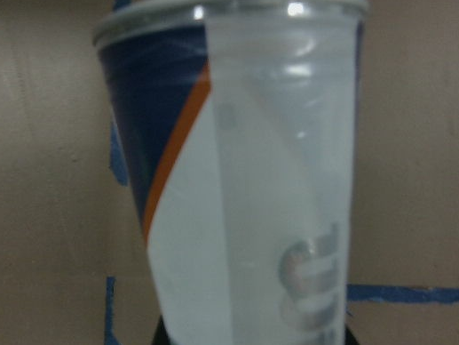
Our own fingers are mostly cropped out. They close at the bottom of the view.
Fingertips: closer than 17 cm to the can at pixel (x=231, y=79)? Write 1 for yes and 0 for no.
1
